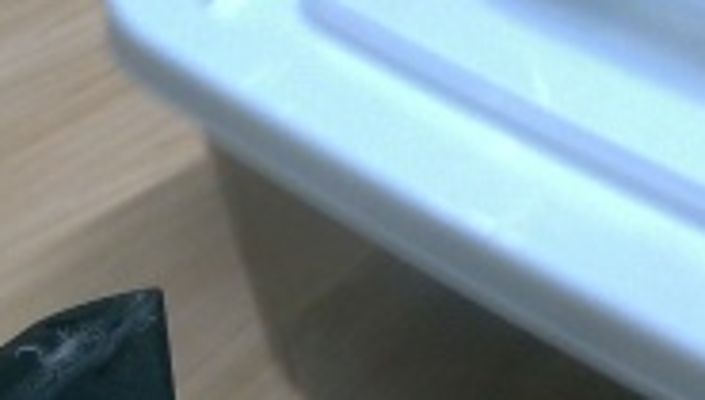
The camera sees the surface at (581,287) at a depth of 0.14 m.
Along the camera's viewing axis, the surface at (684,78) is 0.18 m out.
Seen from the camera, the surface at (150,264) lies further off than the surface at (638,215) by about 0.17 m.
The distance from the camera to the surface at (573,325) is 0.14 m.
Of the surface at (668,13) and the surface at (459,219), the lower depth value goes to the surface at (459,219).
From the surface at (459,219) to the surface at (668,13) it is 0.09 m.
